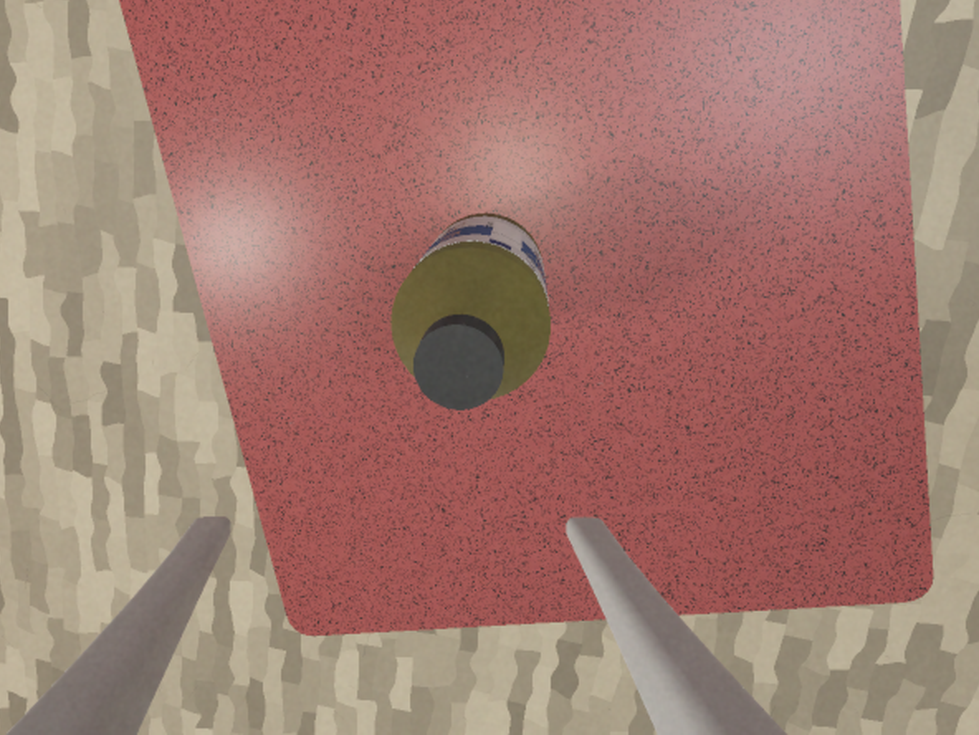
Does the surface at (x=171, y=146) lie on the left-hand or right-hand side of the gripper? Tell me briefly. Hmm, left.
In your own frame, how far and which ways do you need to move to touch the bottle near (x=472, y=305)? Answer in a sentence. I'd say 1.0 inches to the right, 1.0 inches up and 4.5 inches forward.
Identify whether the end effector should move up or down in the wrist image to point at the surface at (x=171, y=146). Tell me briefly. Needs to go up.
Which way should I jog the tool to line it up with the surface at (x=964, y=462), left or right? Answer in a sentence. I'm going with right.
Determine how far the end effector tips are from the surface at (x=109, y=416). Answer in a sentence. It measures 14.5 inches.
